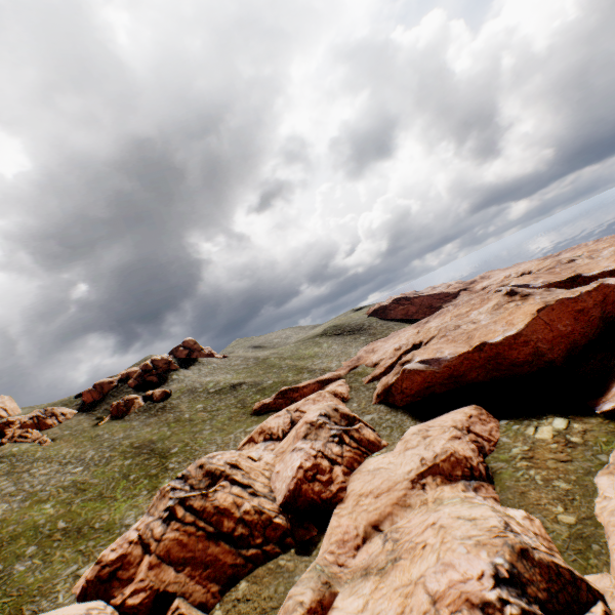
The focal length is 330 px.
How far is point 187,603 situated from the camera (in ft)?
83.0

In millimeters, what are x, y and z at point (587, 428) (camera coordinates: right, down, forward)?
(28826, 12580, 33828)

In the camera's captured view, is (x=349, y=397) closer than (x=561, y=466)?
No

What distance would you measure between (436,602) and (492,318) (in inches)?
1837

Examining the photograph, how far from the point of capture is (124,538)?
29.4 m

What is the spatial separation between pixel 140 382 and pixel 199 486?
5087cm

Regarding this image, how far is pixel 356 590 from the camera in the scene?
23104 millimetres

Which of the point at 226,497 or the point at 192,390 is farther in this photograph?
the point at 192,390

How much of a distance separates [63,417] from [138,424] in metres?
21.6

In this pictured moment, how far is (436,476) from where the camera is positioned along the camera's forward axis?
99.2 feet

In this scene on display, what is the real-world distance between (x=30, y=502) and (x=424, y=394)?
55.0 metres

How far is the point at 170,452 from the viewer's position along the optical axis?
5049 centimetres

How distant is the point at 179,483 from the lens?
111 feet

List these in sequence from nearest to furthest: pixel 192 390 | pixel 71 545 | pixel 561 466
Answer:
pixel 561 466 < pixel 71 545 < pixel 192 390

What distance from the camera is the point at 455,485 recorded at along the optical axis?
28929 millimetres

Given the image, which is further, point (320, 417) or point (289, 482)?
point (320, 417)

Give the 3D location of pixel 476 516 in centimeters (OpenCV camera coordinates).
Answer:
(1086, 1349, 2131)

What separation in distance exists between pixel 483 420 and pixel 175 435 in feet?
154

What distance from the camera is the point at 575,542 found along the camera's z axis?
2354 cm

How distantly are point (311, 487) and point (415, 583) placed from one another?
14.4m

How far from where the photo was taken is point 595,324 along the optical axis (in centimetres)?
4750

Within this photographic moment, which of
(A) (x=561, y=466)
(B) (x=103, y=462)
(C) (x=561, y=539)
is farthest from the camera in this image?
(B) (x=103, y=462)

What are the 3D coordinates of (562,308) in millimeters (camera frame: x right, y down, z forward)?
(35221, 198, 45236)
